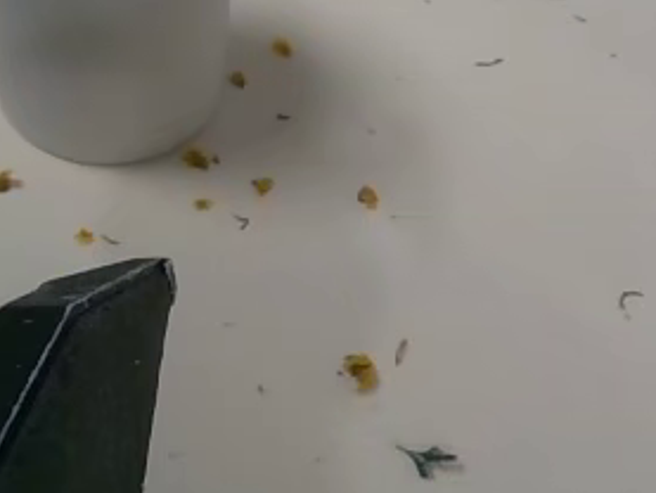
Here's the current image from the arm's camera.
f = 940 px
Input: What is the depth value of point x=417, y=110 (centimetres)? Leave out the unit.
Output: 34.0
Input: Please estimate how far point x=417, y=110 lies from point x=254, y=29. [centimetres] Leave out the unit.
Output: 6.9
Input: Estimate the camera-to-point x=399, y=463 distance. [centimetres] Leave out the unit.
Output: 26.4
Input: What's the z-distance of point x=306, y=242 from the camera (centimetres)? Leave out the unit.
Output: 30.1
